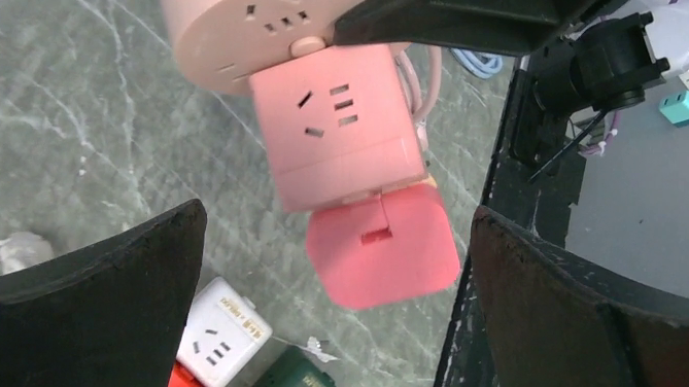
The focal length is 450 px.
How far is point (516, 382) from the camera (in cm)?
10.5
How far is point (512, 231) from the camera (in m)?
0.114
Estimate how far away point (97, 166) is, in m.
0.359
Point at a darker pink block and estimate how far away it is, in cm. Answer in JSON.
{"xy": [384, 244], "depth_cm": 19.8}
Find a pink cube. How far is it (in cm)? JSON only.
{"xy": [338, 126], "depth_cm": 17.1}
